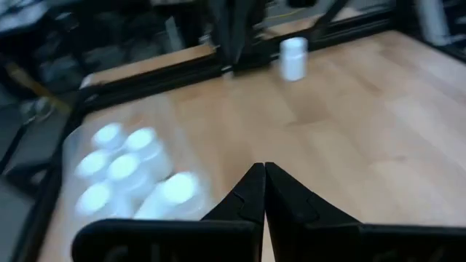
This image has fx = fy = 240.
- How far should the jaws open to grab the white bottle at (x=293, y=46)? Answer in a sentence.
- From the image, the width of the white bottle at (x=293, y=46) is estimated at 4.9cm.
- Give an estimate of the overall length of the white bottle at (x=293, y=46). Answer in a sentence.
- In the real world, the longest dimension of the white bottle at (x=293, y=46) is about 7.7cm.
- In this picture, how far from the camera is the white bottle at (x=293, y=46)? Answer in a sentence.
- The white bottle at (x=293, y=46) lies at roughly 41.6cm from the camera.
